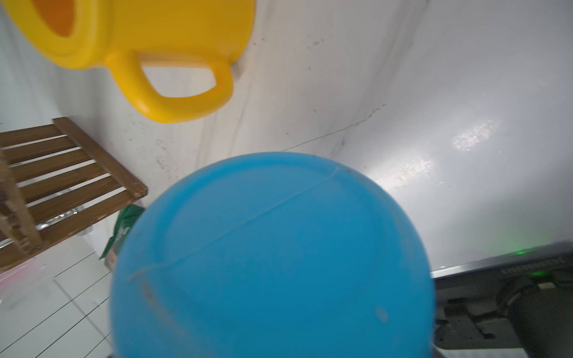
Query: what is distance of the point at (x=170, y=134) to the camera
Use centimetres.
Result: 26.7 cm
Query: Which is further off, the point at (x=353, y=300) or the point at (x=440, y=11)?
Result: the point at (x=440, y=11)
Query: Depth reading at the point at (x=85, y=225)? Use centimetres.
Result: 27.7 cm
Query: How much extra depth does the point at (x=181, y=174) have over the point at (x=232, y=14)? Use centimetres.
Result: 14.2 cm
